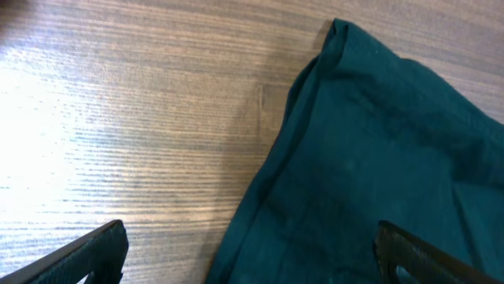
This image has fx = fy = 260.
Operator: Where's the dark fabric at (387, 152) relative to the claw, left or right? Reply in plain English.
Robot: right
Operator: Along the gripper's pointing direction, would the dark fabric at (387, 152) lie beyond a 30 cm advance?
Robot: No.
